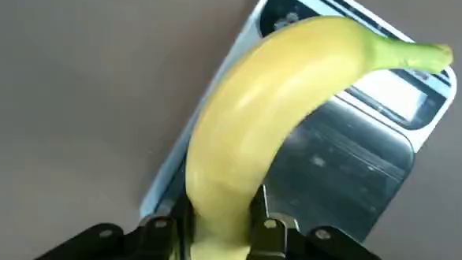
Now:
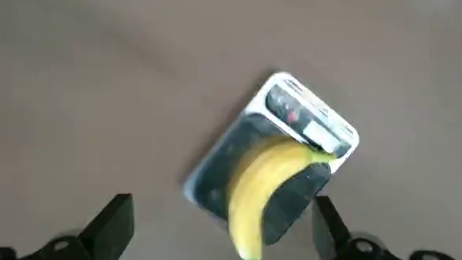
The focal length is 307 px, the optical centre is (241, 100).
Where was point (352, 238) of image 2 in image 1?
on the gripper
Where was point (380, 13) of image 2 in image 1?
out of view
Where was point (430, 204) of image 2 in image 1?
out of view
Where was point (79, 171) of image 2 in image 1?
out of view
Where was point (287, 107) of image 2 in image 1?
hidden
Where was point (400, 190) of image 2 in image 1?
out of view
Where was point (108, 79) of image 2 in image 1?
out of view
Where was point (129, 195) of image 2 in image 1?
on the gripper
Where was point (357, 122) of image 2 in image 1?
hidden
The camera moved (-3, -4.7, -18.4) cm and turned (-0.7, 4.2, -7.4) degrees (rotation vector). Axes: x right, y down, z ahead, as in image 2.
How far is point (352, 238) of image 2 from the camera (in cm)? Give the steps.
Match in image 1: it moves with the camera, so can't triangulate
Depth ≈ 10.2 cm
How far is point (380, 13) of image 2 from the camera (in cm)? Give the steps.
Match in image 1: out of view, so can't triangulate
Depth ≈ 38.3 cm
